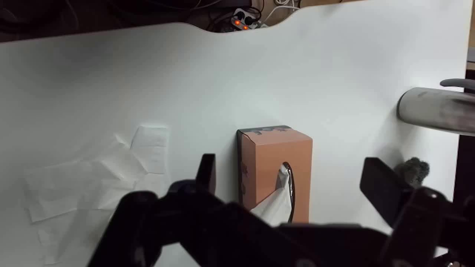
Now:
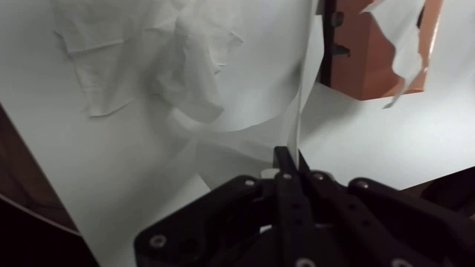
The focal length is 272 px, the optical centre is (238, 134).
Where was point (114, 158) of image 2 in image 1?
out of view
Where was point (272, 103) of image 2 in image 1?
hidden
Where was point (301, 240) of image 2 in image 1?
on the gripper
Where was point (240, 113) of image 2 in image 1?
[173, 251]
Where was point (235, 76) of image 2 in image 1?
hidden
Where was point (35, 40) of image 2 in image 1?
[6, 215]
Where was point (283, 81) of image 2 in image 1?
hidden
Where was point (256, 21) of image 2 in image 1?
hidden
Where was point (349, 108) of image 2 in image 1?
hidden
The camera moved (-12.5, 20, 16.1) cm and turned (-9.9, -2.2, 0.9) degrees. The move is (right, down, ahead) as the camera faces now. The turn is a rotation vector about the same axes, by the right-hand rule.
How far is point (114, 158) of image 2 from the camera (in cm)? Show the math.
In image 1: out of view, so can't triangulate
Depth ≈ 48.1 cm
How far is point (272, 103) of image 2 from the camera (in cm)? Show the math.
In image 1: hidden, so can't triangulate
Depth ≈ 51.4 cm
